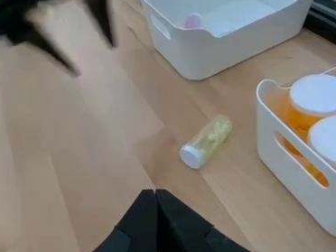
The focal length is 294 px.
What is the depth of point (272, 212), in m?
0.26
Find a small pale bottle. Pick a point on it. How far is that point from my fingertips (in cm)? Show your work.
Where the fingertips would meet: at (153, 199), depth: about 10.9 cm
Small pale bottle: at (207, 139), depth: about 30.8 cm
Forward = object depth - fingertip depth = 30.8 - 10.9 = 19.9 cm
Right of the fingertips: about 7.6 cm
Down from the fingertips: about -2.9 cm
Distance = sqrt(forward^2 + right^2 + down^2) = sqrt(19.9^2 + 7.6^2 + (-2.9)^2) = 21.5 cm
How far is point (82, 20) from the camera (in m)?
0.54
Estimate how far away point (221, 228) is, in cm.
26.4
